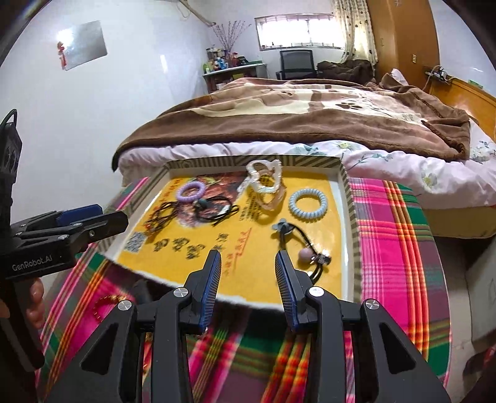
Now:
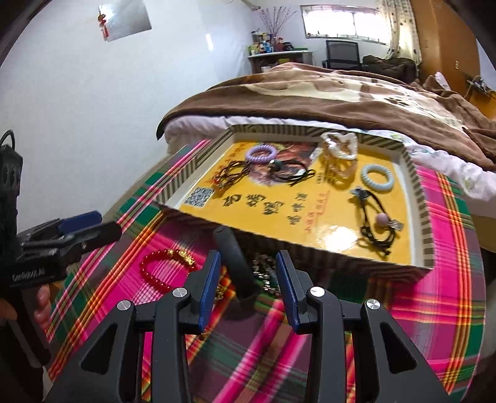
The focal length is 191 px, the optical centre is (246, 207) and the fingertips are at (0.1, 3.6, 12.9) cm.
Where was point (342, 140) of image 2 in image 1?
[269, 168]
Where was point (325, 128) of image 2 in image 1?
[254, 156]
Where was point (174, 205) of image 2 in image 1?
[115, 252]
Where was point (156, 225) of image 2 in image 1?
[103, 270]
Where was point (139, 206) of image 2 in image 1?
[90, 251]
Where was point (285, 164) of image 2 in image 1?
[211, 201]
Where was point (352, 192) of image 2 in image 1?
[274, 227]
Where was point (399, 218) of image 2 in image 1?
[329, 249]
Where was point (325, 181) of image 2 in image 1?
[248, 216]
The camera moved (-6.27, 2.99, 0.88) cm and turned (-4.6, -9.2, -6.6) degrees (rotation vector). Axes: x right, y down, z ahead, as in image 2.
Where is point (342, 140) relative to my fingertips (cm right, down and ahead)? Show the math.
Same point in image 1: (269, 168)
Lens distortion: too large to triangulate
Depth ~ 25.2 cm
Right of the camera ~ 14.7 cm
Down from the camera ~ -10.3 cm
Offset = (right, down, depth) - fingertips = (14.7, -10.3, 25.2) - (0.1, 3.6, 12.9) = (14.6, -13.9, 12.3) cm
Between the fingers? no
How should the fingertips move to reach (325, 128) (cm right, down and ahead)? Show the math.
Same point in image 1: (254, 156)
Lens distortion: too large to triangulate
Depth ~ 28.5 cm
Right of the camera ~ 13.5 cm
Down from the camera ~ -13.5 cm
Offset = (right, down, depth) - fingertips = (13.5, -13.5, 28.5) - (0.1, 3.6, 12.9) = (13.4, -17.1, 15.6) cm
Between the fingers? no
